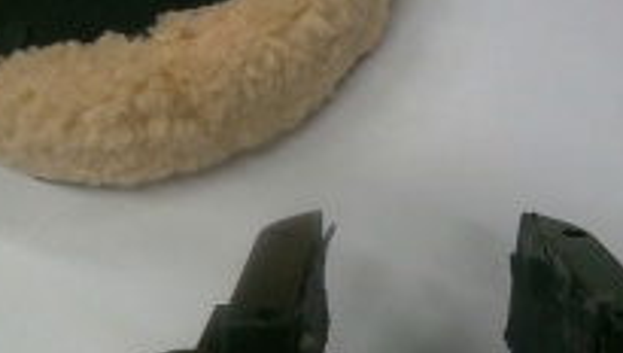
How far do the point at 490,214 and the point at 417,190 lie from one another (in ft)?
0.05

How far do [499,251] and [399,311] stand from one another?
24mm

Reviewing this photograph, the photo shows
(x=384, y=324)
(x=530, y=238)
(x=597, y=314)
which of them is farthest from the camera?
(x=384, y=324)

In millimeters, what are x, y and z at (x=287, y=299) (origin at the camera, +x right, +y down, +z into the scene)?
(-3, 14, 76)

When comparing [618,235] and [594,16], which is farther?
[594,16]

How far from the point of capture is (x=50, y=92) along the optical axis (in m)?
0.13

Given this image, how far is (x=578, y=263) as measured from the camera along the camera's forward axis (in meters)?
0.08

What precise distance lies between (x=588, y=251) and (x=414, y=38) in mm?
95

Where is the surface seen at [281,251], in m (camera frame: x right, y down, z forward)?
(-0.004, 0.010, 0.088)

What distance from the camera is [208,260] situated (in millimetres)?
139

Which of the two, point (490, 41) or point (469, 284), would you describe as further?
point (490, 41)

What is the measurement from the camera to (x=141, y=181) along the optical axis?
0.476 feet

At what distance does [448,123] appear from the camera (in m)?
0.15

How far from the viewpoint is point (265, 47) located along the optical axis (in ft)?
0.44

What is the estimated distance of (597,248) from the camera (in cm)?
8.3

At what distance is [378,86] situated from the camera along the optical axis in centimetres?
15.9

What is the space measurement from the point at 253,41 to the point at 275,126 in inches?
0.78

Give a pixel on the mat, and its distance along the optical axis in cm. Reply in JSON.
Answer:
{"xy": [165, 104], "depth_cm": 13.1}
